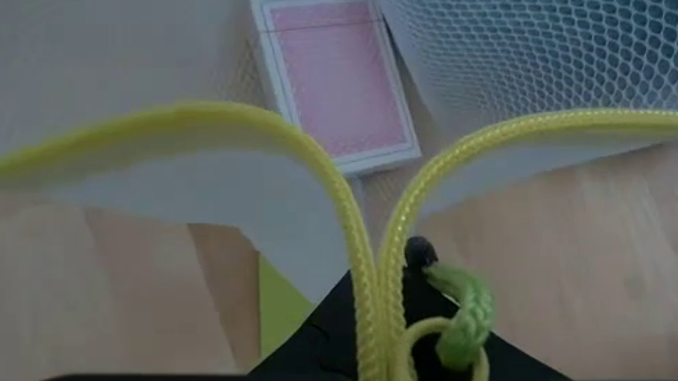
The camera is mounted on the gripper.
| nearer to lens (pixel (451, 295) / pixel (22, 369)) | pixel (451, 295) |
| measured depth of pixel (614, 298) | 258 mm |
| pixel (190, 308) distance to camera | 212 mm |
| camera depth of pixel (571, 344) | 247 mm |
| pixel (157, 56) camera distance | 236 mm |
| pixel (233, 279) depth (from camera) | 219 mm |
